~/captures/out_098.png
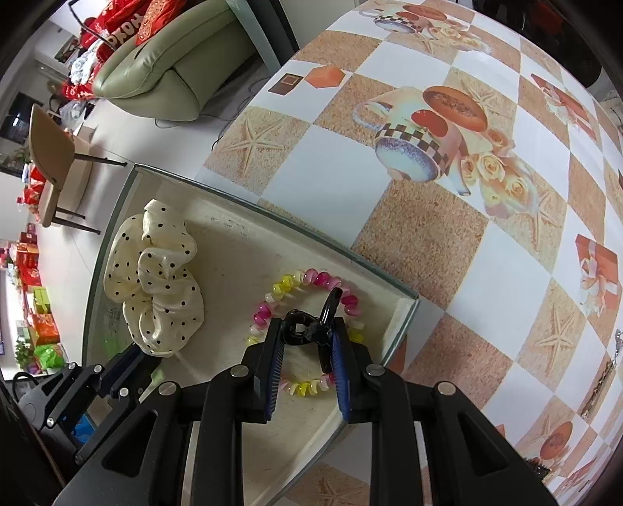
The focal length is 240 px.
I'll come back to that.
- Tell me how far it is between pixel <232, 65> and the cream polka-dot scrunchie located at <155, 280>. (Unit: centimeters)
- 100.9 cm
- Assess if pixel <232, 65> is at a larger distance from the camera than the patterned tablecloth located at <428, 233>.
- Yes
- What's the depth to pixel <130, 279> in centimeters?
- 12.4 cm
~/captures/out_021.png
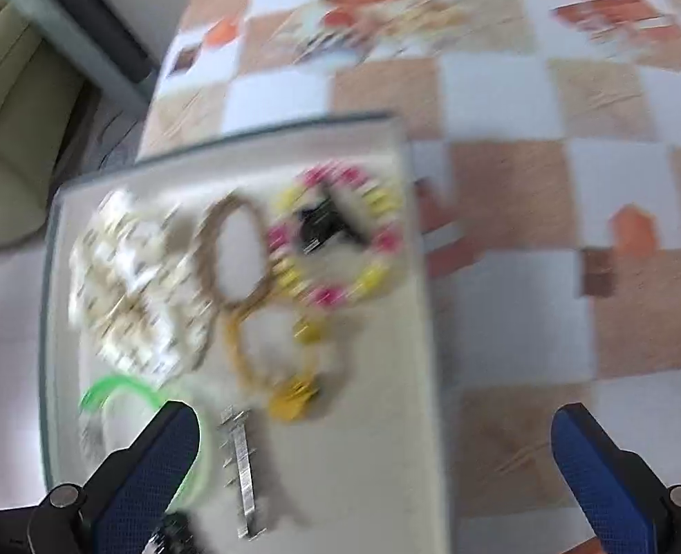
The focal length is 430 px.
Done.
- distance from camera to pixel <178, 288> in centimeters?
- 19.2 cm
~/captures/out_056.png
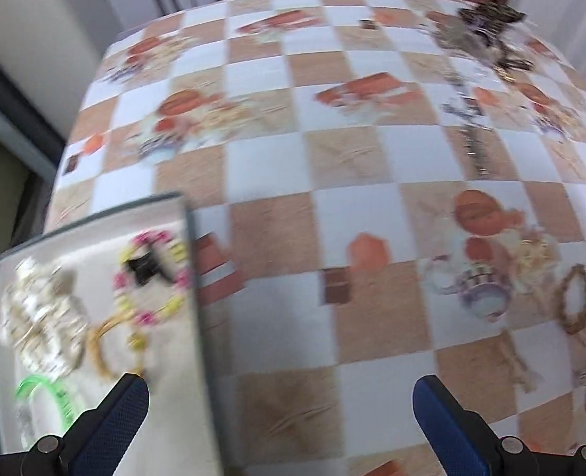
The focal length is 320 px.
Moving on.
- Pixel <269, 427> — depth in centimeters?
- 17.5 cm
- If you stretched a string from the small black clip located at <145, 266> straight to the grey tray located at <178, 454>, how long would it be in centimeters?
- 13.4 cm
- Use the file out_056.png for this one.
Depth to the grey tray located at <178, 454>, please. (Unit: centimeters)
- 16.4 cm
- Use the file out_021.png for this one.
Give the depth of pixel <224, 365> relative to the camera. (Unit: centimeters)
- 18.1 cm
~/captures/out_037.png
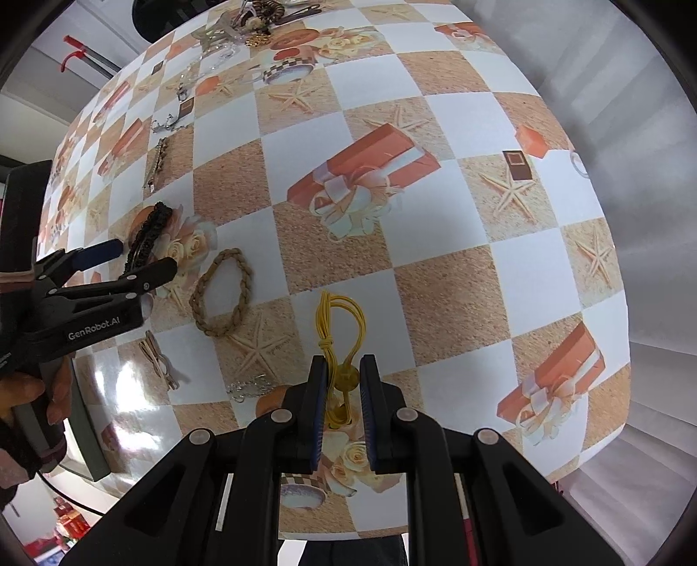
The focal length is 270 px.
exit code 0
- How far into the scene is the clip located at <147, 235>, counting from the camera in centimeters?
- 18.2 cm
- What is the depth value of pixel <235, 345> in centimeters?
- 17.4 cm
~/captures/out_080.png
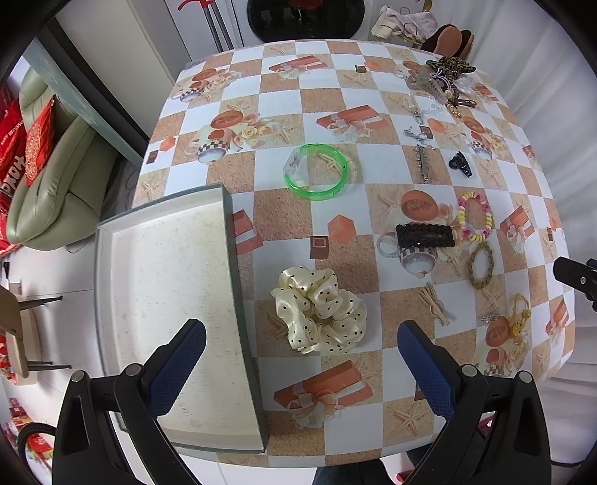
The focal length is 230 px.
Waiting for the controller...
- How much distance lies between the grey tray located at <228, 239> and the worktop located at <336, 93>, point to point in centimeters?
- 28.4 cm
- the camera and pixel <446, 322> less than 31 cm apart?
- Yes
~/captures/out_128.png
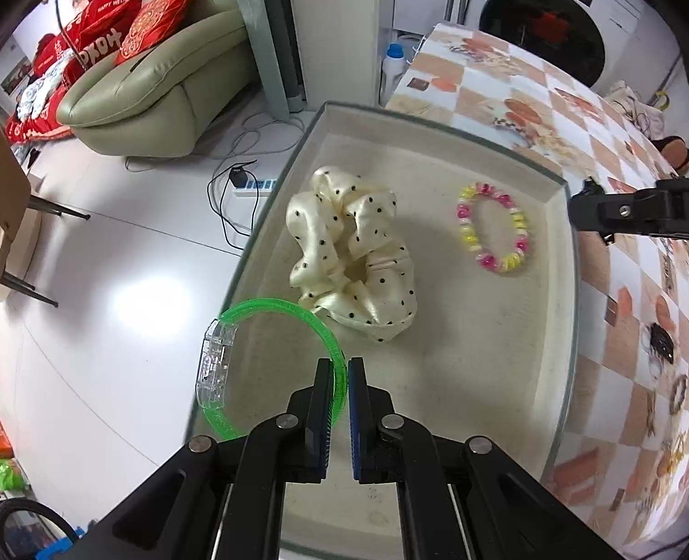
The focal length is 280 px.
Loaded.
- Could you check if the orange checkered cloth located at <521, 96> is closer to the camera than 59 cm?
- Yes
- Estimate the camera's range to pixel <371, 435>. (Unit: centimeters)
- 7.3 cm
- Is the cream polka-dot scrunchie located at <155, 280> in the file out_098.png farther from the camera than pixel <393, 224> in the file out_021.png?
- No
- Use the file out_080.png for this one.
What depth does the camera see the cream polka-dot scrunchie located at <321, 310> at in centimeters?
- 19.8 cm
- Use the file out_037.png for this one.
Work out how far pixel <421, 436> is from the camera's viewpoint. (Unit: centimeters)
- 6.3 cm
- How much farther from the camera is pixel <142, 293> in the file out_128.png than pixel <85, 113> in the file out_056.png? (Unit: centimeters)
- 46.4 cm
